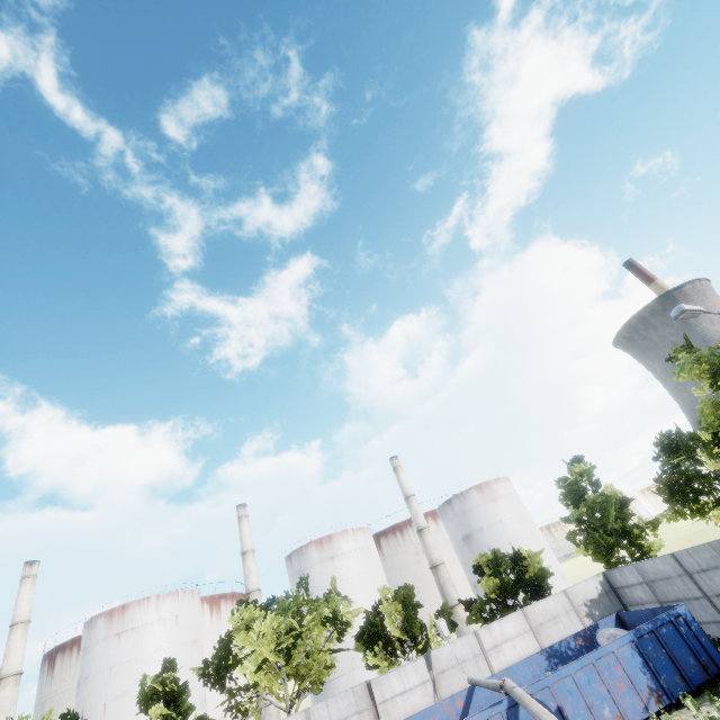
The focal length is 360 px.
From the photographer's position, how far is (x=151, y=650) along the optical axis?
40531 millimetres

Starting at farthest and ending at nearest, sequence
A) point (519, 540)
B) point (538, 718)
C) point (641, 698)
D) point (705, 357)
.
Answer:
point (519, 540)
point (705, 357)
point (641, 698)
point (538, 718)

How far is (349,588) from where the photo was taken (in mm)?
45219

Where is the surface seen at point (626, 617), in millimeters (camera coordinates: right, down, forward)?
(12807, 12373, 17328)

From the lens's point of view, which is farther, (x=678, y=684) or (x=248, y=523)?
(x=248, y=523)

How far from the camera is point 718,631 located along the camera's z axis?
16.0 metres

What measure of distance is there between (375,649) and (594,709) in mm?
10762

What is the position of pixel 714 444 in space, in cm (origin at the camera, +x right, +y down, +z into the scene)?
(1822, 436, 1848)

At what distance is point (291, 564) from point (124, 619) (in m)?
19.6

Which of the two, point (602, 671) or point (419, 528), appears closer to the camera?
point (602, 671)

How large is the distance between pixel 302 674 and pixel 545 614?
14047 millimetres

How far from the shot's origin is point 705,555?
15773 mm

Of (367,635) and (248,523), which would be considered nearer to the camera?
(367,635)

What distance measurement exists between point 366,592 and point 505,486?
85.2 feet

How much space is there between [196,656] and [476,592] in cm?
3756

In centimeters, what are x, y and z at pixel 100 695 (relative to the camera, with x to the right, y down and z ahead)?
(-2721, 3524, 3778)

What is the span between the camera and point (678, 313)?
38.7ft

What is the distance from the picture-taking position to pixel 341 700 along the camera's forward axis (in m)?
17.2

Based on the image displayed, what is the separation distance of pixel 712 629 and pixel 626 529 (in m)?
8.21

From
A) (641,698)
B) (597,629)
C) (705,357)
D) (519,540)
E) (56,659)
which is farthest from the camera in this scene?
(56,659)

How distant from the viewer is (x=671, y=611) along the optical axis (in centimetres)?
1433

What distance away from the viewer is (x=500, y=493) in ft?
179

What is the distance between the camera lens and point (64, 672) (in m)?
67.3
